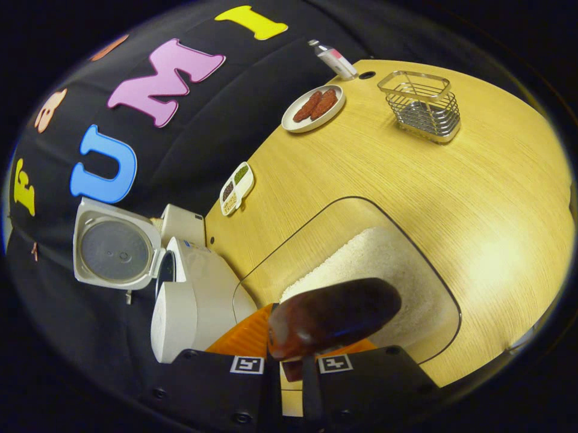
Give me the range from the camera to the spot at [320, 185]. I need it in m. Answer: 0.351 meters
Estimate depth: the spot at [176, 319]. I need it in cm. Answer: 19.1 centimeters
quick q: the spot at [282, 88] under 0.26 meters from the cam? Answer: no
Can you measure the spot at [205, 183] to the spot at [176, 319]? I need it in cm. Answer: 62.1 centimeters
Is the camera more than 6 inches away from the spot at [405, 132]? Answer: yes
